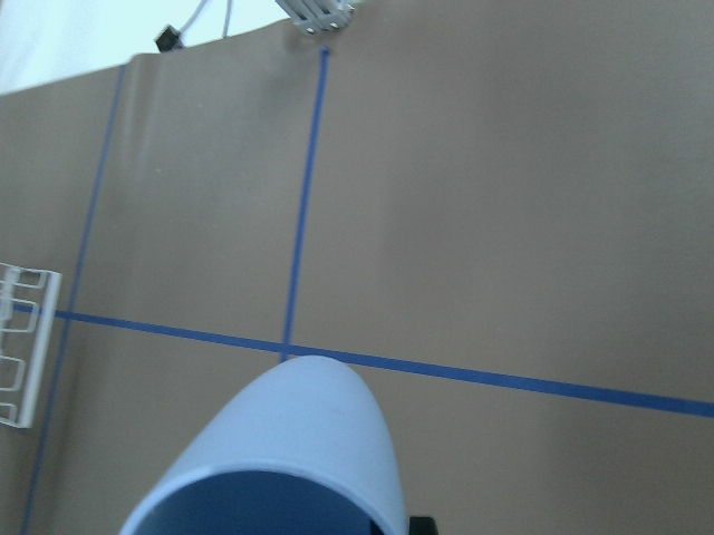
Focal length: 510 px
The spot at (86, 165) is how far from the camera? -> ~82.2 centimeters.
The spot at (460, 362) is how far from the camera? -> ~44.9 centimeters.
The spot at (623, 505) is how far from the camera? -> ~36.3 centimeters.
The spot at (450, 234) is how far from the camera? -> ~48.6 centimeters.
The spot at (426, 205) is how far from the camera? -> ~50.7 centimeters.
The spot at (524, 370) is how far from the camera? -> ~42.2 centimeters.
